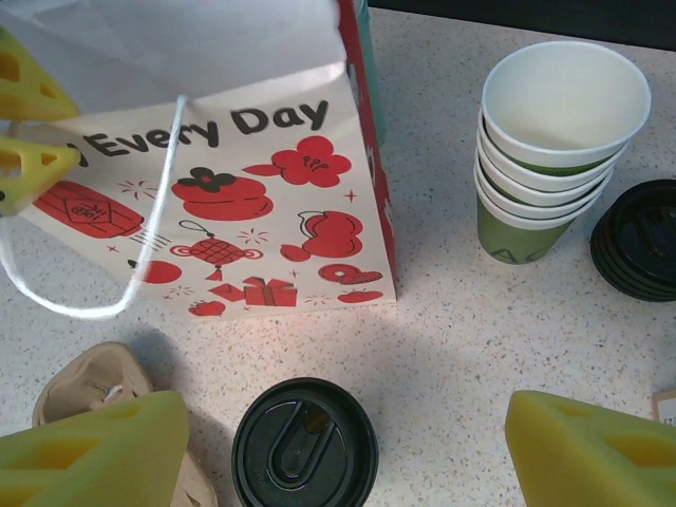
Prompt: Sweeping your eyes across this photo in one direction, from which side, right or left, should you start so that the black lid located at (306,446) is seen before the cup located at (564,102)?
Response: left

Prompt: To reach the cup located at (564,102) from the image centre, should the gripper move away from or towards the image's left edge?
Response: away from

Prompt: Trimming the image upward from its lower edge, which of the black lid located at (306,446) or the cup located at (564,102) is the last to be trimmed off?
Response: the cup

